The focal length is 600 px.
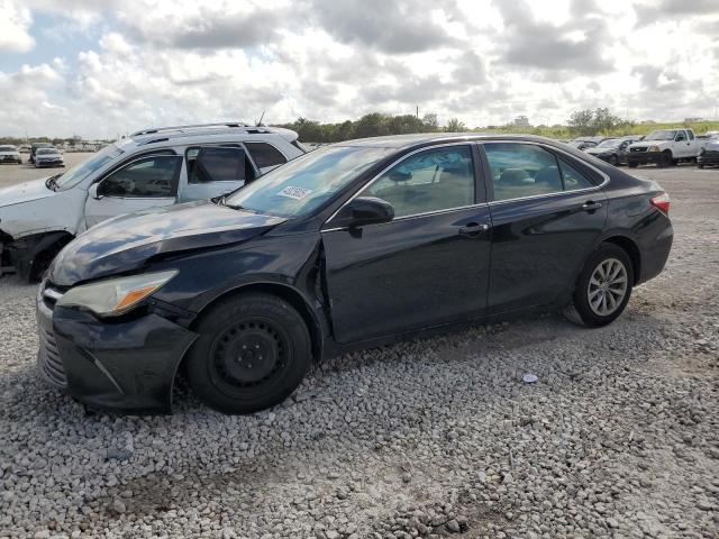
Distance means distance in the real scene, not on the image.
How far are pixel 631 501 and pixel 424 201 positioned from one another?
2192 mm

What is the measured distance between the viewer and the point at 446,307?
4.14 m

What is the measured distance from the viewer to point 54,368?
11.2 ft

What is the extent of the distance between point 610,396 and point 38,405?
3551mm

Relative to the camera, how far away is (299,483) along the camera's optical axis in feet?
9.64

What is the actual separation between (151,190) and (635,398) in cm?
555

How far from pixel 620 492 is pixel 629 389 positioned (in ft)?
4.00

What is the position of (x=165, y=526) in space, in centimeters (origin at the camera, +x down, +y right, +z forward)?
(112, -85, 263)

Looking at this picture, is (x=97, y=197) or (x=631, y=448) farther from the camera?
(x=97, y=197)

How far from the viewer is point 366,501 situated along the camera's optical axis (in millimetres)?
2787

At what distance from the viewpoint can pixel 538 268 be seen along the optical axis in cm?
453

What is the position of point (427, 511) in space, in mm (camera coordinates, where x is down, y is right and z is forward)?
(1091, 306, 2711)

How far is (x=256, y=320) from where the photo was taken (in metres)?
3.45

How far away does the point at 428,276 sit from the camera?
158 inches

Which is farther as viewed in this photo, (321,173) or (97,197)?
(97,197)

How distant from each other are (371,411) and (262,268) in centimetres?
108

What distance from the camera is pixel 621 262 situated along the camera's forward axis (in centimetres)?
493

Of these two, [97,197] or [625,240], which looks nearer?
[625,240]

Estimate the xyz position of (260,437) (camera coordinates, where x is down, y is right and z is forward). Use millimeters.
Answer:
(937, -555, 3357)

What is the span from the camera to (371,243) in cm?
381

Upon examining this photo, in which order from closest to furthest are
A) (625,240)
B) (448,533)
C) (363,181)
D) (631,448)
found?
(448,533)
(631,448)
(363,181)
(625,240)

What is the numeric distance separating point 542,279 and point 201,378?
2.62 m

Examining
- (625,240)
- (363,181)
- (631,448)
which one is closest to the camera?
(631,448)
